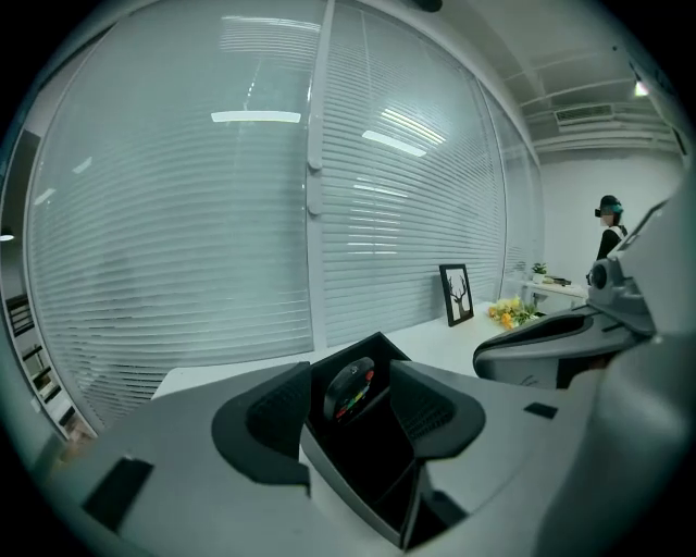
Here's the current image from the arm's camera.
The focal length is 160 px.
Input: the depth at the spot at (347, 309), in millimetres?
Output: 426
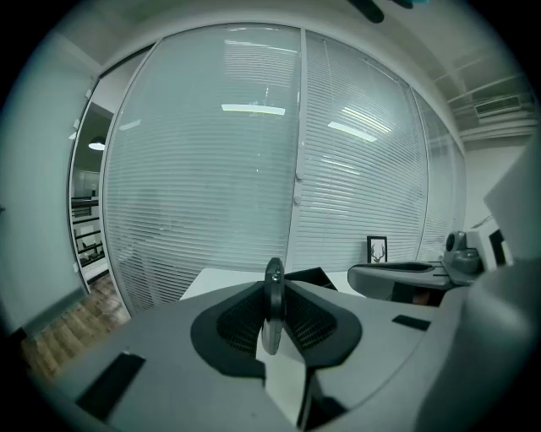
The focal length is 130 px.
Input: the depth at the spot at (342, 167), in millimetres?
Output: 538
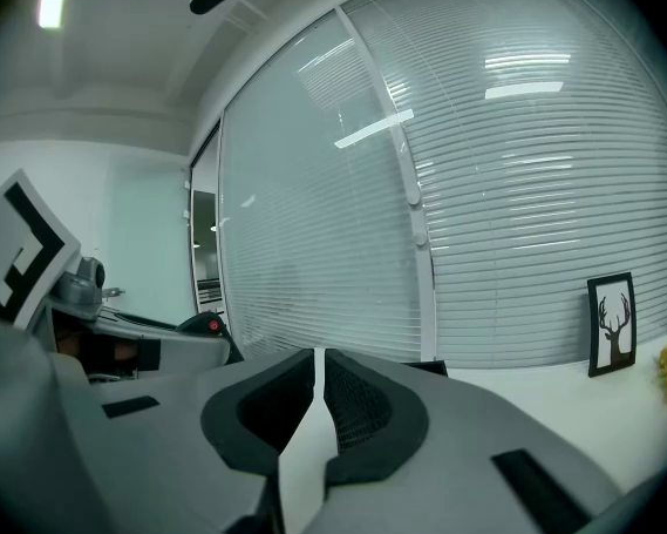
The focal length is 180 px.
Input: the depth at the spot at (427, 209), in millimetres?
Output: 415
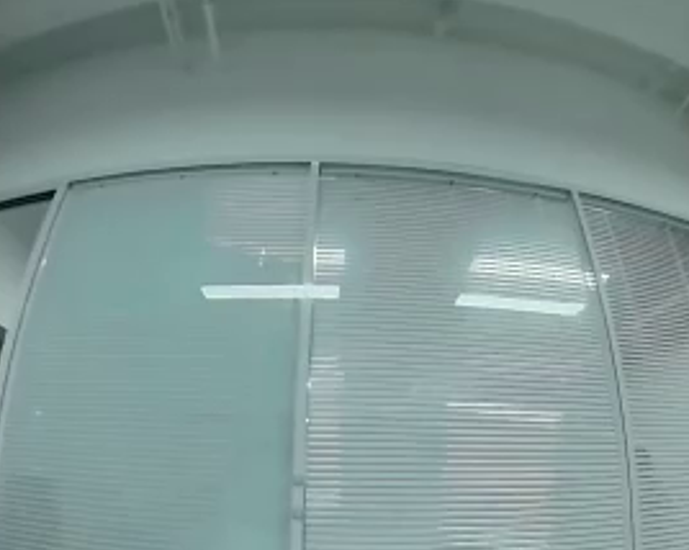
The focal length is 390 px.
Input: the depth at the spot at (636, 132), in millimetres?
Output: 2001
